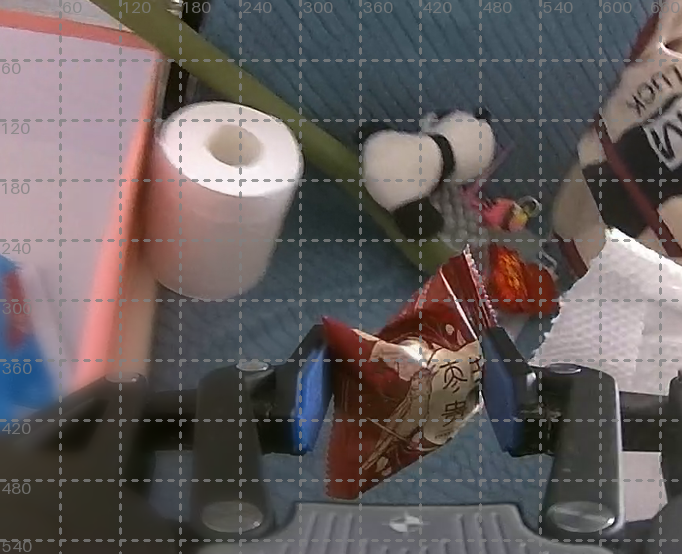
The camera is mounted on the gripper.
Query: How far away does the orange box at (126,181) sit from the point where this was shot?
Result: 0.301 m
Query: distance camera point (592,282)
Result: 0.223 m
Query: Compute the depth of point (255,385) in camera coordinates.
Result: 0.109 m
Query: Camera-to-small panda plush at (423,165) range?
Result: 0.412 m
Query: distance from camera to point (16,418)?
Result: 0.263 m
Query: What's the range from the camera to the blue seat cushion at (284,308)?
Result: 0.433 m
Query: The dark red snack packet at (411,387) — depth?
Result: 0.137 m
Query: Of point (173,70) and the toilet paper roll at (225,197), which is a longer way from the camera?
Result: point (173,70)
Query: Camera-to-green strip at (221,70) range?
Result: 0.399 m
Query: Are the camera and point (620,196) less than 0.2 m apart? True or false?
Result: false
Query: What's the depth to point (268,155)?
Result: 0.379 m
